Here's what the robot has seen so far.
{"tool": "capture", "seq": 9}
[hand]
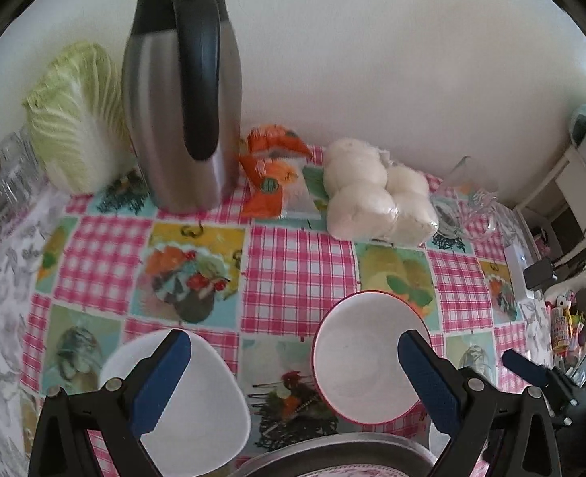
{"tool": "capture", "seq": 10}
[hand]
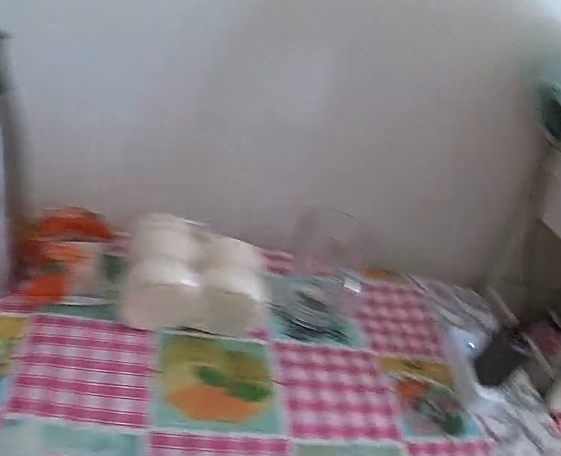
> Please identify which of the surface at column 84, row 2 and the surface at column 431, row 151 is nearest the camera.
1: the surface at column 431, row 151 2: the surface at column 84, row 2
2
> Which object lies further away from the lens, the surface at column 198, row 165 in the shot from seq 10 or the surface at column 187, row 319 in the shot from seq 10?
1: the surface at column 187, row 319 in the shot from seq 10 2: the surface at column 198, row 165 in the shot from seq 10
2
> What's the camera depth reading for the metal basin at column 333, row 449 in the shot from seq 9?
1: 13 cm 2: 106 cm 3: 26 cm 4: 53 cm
1
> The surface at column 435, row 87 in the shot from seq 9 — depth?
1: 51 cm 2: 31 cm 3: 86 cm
2
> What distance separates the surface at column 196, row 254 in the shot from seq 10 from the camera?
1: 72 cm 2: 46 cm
2
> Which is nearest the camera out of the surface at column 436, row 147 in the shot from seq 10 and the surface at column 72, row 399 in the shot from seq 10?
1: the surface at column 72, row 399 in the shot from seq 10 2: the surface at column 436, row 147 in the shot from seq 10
1
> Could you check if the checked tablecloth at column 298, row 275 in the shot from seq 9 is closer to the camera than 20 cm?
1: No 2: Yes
1
